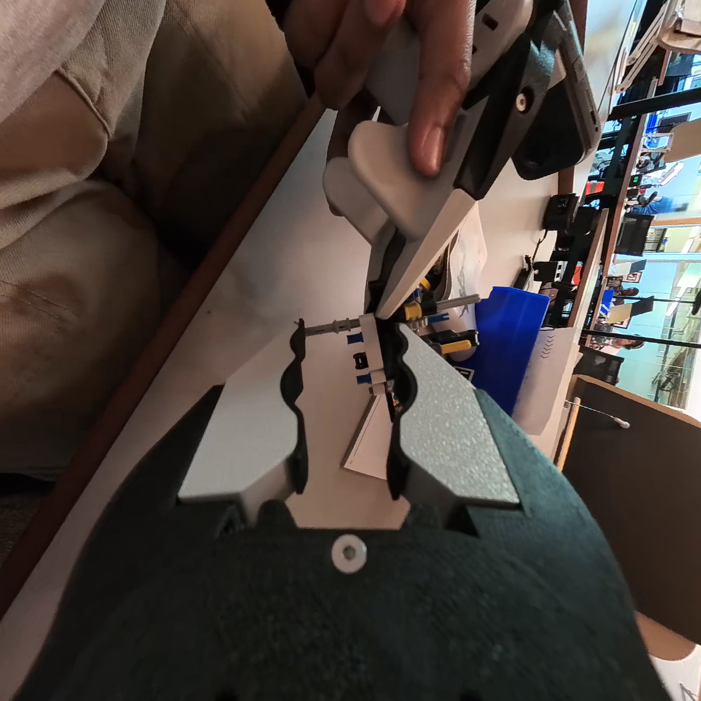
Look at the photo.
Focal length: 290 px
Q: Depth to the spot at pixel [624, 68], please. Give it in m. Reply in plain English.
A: From where the picture was taken, the spot at pixel [624, 68] is about 0.960 meters away.
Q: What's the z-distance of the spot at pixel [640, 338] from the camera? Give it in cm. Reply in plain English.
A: Along the camera's viewing axis, the spot at pixel [640, 338] is 277.0 centimeters out.
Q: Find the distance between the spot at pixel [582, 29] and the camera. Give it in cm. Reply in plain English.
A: From the lens, the spot at pixel [582, 29] is about 50.8 centimeters away.
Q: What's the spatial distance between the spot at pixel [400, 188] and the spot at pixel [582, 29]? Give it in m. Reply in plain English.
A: Between the spot at pixel [400, 188] and the spot at pixel [582, 29], the distance is 0.724 meters.
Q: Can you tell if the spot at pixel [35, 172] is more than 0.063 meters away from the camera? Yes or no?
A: yes
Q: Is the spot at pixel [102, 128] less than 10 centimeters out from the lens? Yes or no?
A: no
